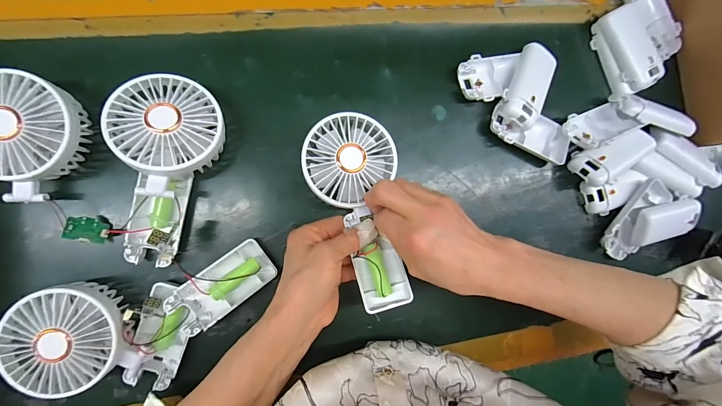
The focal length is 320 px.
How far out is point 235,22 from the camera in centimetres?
31.4

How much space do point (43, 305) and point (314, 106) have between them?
0.284 metres

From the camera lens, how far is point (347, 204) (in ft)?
0.939

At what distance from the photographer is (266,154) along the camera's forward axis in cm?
31.7

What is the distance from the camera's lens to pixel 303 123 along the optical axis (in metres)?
0.319

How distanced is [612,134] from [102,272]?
1.768ft

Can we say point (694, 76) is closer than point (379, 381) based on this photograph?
No

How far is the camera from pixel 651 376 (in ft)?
0.823

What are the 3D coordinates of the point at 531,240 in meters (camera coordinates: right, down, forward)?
(0.195, 0.043, 0.365)

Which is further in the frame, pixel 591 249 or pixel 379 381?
pixel 591 249

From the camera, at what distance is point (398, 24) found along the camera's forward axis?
0.338m

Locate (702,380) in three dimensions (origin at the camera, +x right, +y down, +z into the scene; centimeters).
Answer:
(23.8, 12.4, 22.3)

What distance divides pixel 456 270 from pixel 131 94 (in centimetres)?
29.7

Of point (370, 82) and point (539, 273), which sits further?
point (370, 82)

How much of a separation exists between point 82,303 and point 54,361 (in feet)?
0.148

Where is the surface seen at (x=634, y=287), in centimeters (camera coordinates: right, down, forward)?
(21.1, 6.5, 24.7)

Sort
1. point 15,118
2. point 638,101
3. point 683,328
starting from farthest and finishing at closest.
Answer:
point 638,101
point 15,118
point 683,328

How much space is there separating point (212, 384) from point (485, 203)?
0.313m

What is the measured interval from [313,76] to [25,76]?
0.231 m

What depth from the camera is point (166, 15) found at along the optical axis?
0.306 meters

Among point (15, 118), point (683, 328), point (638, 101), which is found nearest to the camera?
point (683, 328)

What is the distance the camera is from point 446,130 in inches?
13.77

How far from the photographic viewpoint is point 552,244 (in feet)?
1.222
